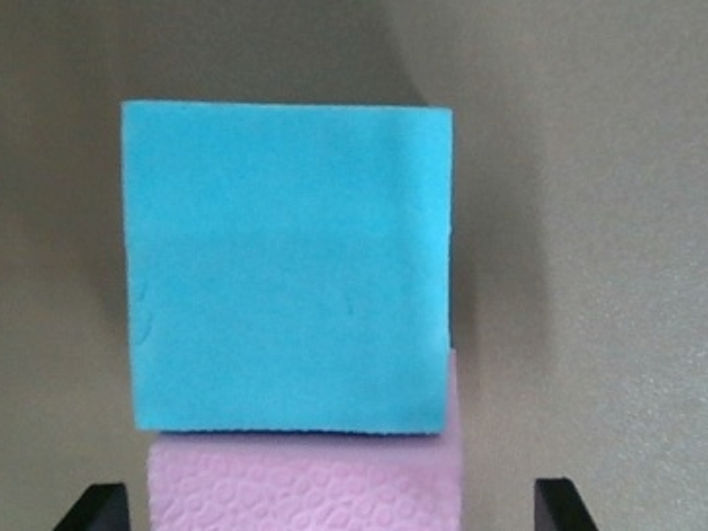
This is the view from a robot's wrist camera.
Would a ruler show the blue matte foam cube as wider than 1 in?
yep
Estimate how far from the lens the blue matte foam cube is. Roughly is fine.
Close to 5 in.
